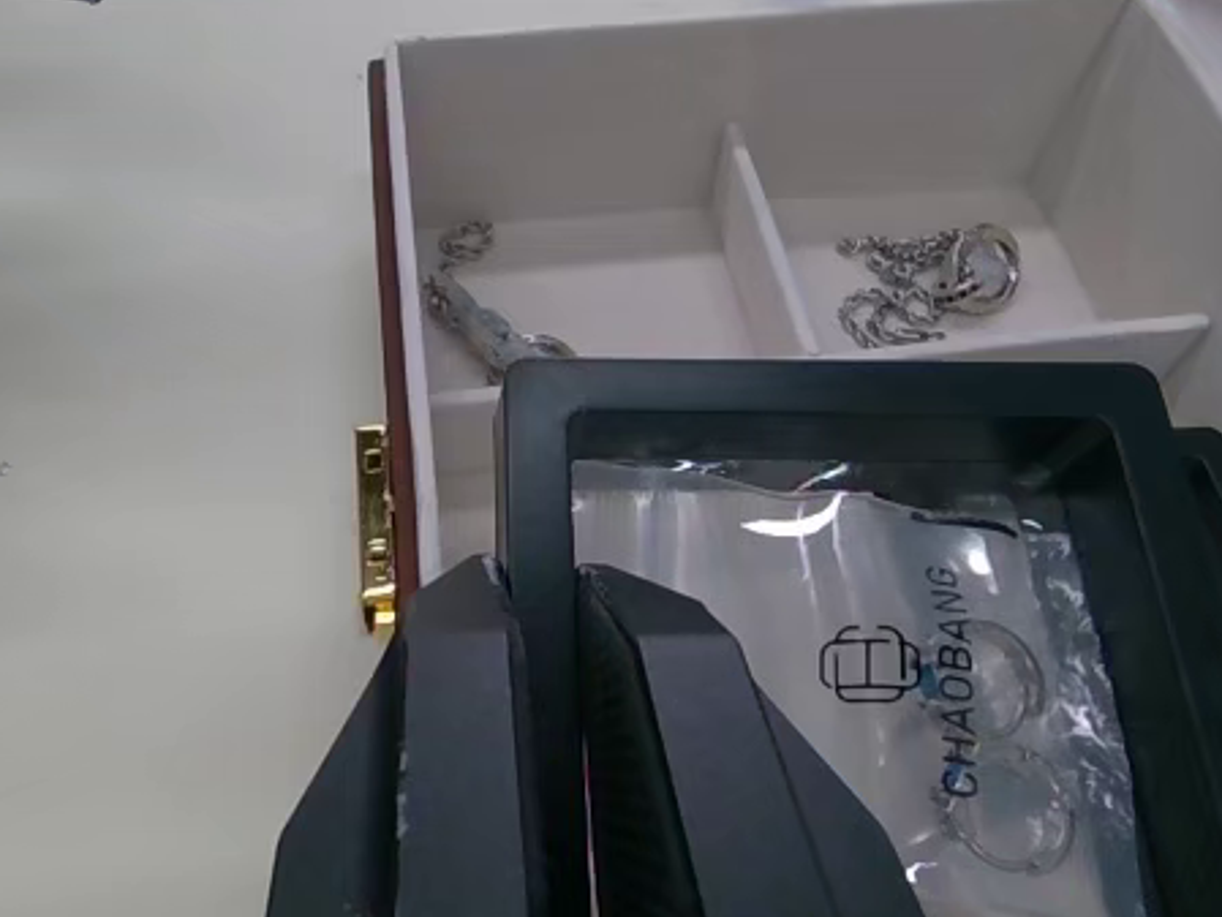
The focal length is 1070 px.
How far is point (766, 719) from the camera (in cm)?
7.1
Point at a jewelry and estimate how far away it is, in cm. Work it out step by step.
Position in the image: (970, 265)
Endpoints: (850, 294), (1018, 276)
Size in the image = sqrt((1018 - 850)**2 + (294 - 276)**2) = 169 px
Real size ~ 4.0 cm
Depth = focal length * real size / size in the image = 1070 * 4.0 / 169 = 25.3 cm
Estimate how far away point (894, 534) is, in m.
0.113
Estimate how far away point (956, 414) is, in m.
0.108
